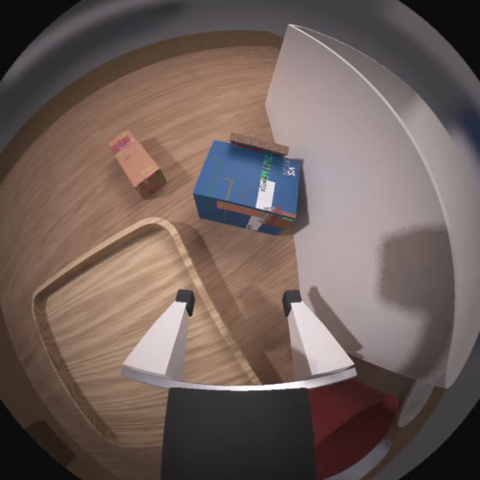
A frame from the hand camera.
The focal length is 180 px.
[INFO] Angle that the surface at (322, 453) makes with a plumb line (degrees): 4°
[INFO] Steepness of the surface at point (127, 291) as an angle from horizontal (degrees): 0°
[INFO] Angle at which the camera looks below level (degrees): 75°
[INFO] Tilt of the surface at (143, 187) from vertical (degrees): 1°
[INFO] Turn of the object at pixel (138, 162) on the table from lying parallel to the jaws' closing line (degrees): 48°
